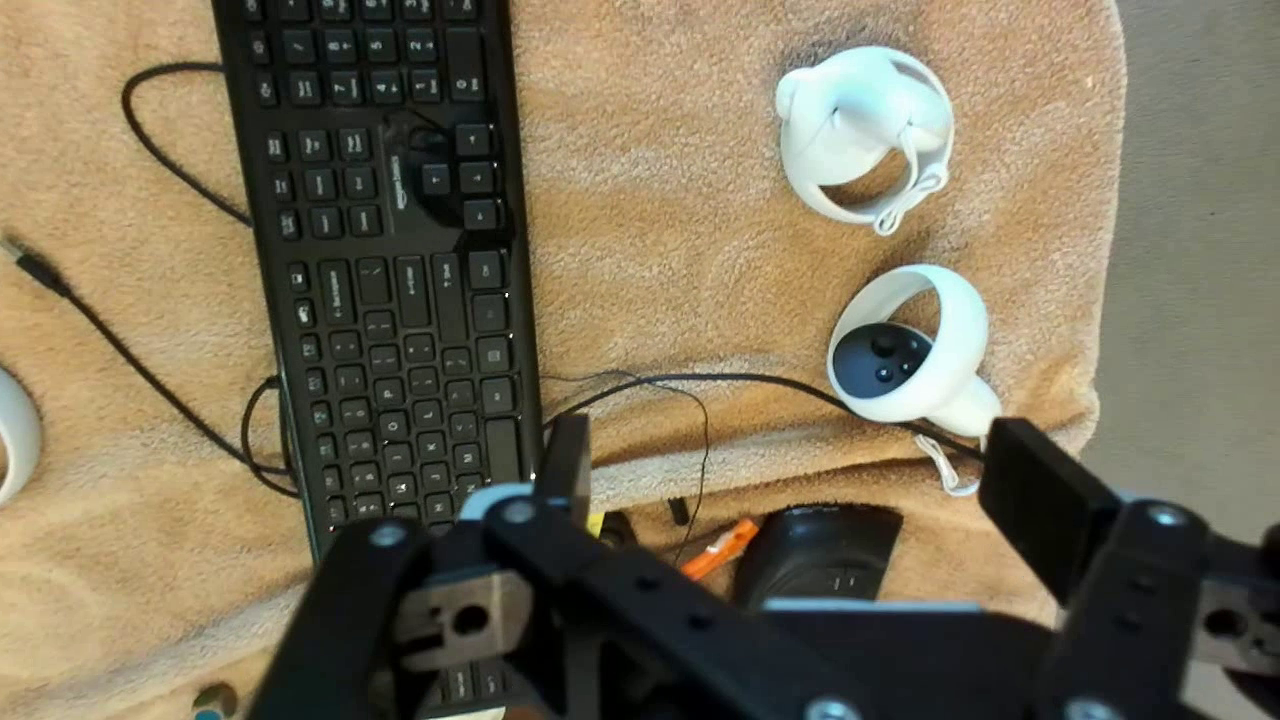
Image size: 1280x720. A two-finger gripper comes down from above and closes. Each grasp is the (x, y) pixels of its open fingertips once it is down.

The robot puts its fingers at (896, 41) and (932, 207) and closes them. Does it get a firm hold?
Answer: Yes

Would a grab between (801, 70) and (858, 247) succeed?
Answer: No

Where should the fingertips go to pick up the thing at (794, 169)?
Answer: [[889, 33], [934, 217]]

